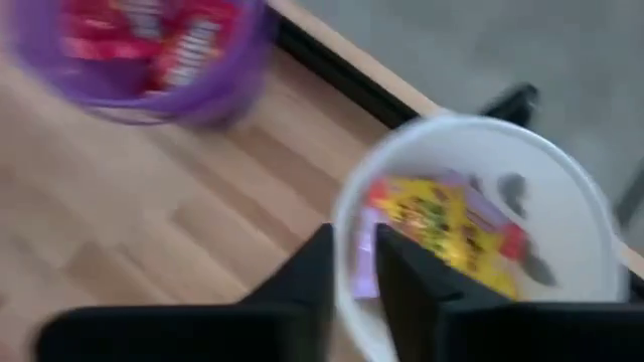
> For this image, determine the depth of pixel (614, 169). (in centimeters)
114.6 cm, roughly.
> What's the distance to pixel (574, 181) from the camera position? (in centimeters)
17.3 cm or so.
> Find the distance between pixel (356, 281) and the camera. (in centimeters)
18.1 cm.
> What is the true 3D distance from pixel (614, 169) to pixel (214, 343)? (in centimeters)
The distance is about 151.3 cm.
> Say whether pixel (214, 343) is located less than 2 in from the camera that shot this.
yes
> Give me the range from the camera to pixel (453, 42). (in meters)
Somewhere near 1.195 m.
